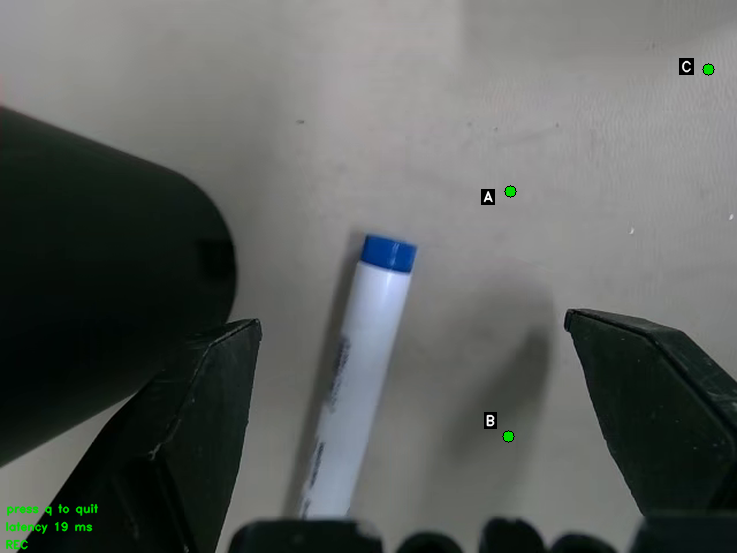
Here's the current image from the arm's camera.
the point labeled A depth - 0.11 metres
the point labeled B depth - 0.11 metres
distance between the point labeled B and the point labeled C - 0.10 metres
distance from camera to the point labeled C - 0.10 metres
